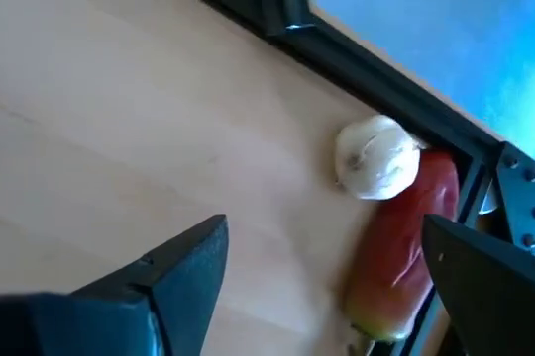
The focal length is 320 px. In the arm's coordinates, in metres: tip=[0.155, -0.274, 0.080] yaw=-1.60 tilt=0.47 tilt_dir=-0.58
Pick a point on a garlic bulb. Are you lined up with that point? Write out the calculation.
Garlic bulb: pixel (377, 151)
Going straight down, the gripper lands at: (274, 213)
Error right in the picture ≈ 0.046 m
Error up in the picture ≈ 0.033 m
Picture right, in the arm's axes = (cos(yaw), sin(yaw)) = (cos(-1.60), sin(-1.60)) = (-0.029, -1.000)
Picture up, in the arm's axes = (-sin(yaw), cos(yaw)) = (1.000, -0.029)
Move = error right · picture right + error up · picture up = 0.046 · (-0.029, -1.000) + 0.033 · (1.000, -0.029) = (0.032, -0.047) m
Goal = tip + move = (0.155, -0.274) + (0.032, -0.047) = (0.187, -0.321) m
Distance to move = √(0.032² + (-0.047)²) = 0.057 m
Lined up (within 0.02 m)? 0.057 ≥ 0.02, so no
